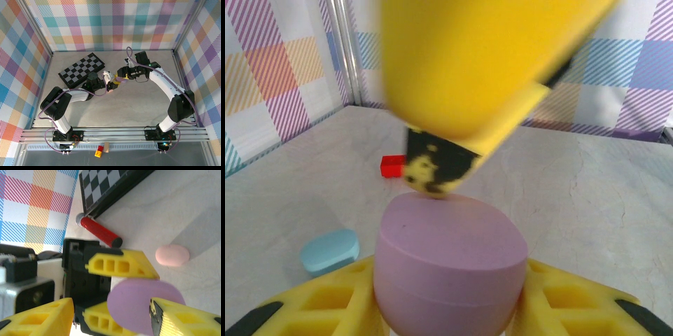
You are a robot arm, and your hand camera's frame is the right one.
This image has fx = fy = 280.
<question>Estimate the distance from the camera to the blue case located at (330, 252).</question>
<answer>28.3 cm</answer>
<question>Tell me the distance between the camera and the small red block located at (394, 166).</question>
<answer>42.0 cm</answer>
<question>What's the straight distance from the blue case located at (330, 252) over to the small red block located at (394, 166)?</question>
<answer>16.8 cm</answer>
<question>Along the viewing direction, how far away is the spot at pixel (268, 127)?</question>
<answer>53.1 cm</answer>
